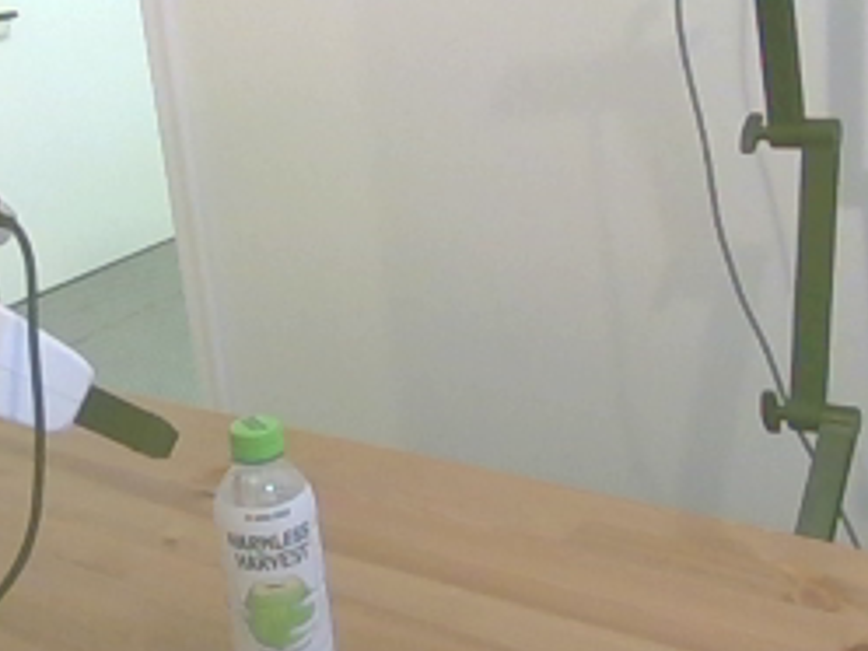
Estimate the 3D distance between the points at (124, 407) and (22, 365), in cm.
10.1
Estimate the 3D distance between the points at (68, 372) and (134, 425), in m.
0.095
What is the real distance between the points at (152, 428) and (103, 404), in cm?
4.0
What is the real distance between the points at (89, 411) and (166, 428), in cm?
5.8
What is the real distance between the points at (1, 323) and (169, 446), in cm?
15.9
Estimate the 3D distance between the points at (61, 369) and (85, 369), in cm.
1.2
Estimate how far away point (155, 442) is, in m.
0.712
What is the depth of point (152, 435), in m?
0.709
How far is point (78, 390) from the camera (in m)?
0.617
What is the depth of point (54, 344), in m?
0.608
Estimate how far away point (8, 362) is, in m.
0.597
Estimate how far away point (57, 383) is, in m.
0.610
